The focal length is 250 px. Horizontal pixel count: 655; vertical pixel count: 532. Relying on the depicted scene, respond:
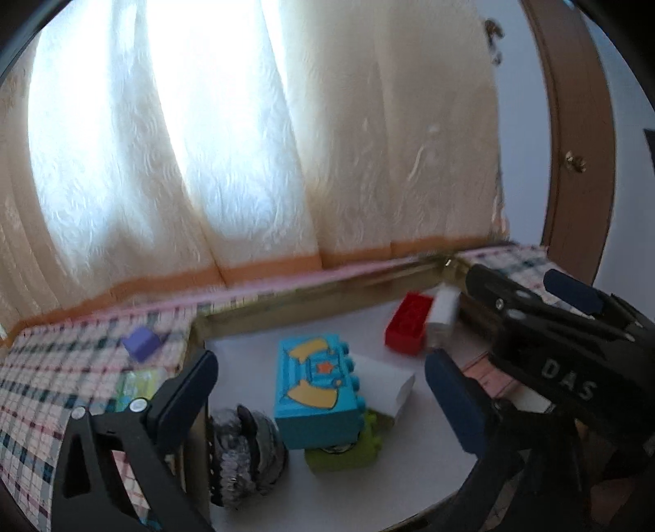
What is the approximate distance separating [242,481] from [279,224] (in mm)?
271

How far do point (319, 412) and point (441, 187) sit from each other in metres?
0.333

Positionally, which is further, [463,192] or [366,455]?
[463,192]

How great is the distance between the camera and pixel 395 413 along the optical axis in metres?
0.132

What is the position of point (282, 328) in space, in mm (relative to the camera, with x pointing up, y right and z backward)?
(-48, -37, -240)

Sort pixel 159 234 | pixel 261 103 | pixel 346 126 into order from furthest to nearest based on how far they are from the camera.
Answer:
pixel 159 234, pixel 346 126, pixel 261 103

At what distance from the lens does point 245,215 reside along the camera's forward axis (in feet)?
0.944

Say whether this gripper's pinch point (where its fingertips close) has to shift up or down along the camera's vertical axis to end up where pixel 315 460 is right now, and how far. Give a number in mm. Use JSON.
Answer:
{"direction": "down", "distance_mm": 64}

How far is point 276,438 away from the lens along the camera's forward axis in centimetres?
12.1

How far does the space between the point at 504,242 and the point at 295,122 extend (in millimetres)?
427

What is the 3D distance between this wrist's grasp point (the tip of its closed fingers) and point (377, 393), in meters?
0.056

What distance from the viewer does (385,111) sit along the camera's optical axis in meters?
0.245

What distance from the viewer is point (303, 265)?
0.344m

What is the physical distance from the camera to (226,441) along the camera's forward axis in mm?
121

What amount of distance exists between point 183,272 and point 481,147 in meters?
0.478

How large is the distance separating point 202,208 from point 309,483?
0.304m

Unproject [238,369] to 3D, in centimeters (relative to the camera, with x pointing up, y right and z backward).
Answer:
(-7.9, -7.2, -20.2)

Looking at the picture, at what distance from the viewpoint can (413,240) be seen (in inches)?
13.97

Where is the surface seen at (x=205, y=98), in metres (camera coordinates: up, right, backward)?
(0.200, -0.126, -0.201)

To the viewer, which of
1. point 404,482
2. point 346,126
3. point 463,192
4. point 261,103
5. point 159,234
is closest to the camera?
point 404,482

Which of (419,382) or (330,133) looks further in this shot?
(330,133)

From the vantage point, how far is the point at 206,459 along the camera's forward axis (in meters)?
0.108

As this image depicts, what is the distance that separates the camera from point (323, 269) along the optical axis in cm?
35.7

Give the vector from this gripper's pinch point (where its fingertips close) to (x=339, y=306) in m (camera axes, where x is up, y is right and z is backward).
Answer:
(0.008, 0.020, -0.120)

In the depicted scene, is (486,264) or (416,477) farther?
(486,264)

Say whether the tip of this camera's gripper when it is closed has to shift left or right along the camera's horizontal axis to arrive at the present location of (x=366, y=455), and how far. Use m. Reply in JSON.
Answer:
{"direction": "right", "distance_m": 0.025}

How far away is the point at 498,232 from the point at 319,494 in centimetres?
51.3
